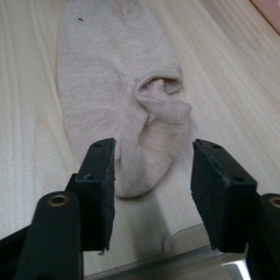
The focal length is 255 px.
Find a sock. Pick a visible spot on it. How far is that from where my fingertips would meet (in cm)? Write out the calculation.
Where the fingertips would meet: pixel (149, 154), depth ≈ 11.2 cm
Sock: pixel (127, 117), depth ≈ 16.1 cm
Forward = object depth - fingertip depth = 16.1 - 11.2 = 4.9 cm
Right of the fingertips ≈ -1.0 cm
Down from the fingertips ≈ -2.1 cm
Total distance = √(forward² + right² + down²) = √(4.9² + (-1.0)² + (-2.1)²) = 5.4 cm
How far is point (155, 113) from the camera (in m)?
0.15
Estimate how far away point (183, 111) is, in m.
0.15
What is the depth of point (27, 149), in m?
0.15
